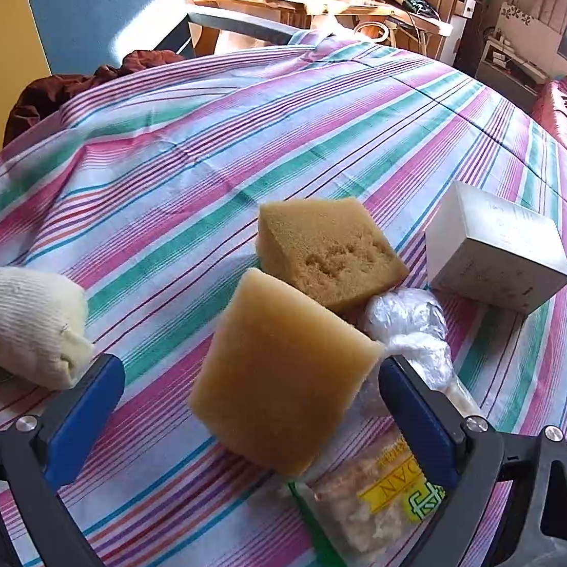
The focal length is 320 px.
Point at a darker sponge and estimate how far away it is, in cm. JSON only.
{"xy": [331, 249], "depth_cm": 15.1}
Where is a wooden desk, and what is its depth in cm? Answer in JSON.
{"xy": [305, 3], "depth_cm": 57.0}
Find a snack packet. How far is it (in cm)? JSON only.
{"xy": [376, 506], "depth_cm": 9.1}
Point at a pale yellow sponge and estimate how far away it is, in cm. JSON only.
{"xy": [279, 373], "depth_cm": 10.1}
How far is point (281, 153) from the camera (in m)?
0.241
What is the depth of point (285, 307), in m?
0.103
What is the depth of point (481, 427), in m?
0.061
